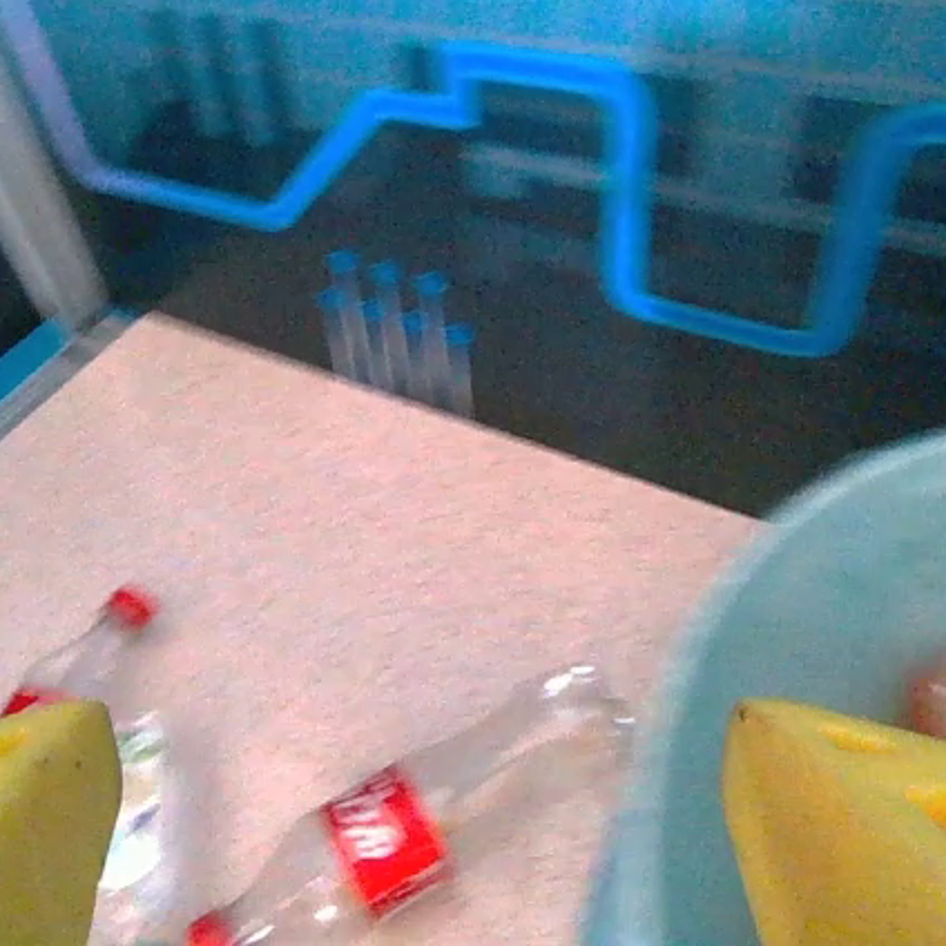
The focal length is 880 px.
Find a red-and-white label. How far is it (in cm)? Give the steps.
Pixel: (389, 844)
Endpoints: (355, 788), (417, 894)
Apparent size = √((417 - 355)² + (894 - 788)²) = 123 px
Physical size ≈ 5.6 cm
Distance from the camera = focal length × physical size / apparent size = 880 × 5.6 / 123 = 40.1 cm
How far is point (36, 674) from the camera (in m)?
0.509
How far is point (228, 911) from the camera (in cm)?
41.7
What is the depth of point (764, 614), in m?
0.214
